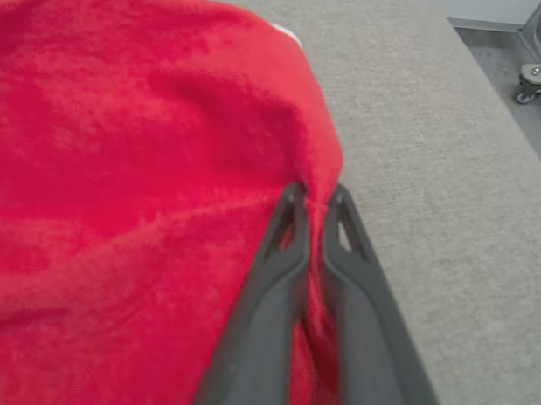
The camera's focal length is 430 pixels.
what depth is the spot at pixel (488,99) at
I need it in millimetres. Roughly 223 mm.
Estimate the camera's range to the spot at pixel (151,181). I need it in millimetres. About 127 mm.
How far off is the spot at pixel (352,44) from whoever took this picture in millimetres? It's roughly 218 mm from the lens.
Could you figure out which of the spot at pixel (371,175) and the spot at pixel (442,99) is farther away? The spot at pixel (442,99) is farther.
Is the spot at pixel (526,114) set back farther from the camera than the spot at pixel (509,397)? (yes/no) yes
